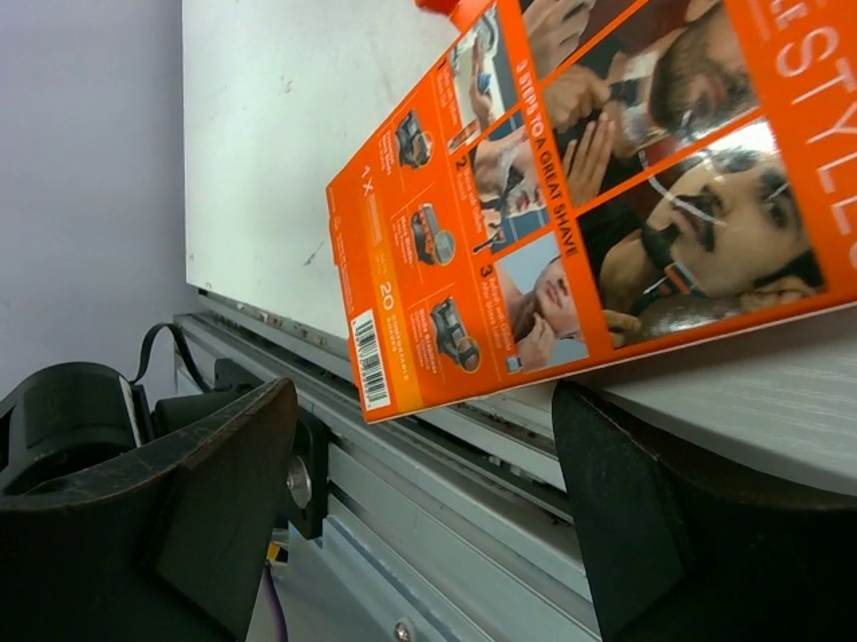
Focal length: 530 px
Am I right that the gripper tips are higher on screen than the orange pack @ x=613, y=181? no
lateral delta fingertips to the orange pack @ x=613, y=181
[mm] right: 42 millimetres
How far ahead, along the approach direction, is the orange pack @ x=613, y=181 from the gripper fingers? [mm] about 10 millimetres
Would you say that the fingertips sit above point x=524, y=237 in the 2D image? no
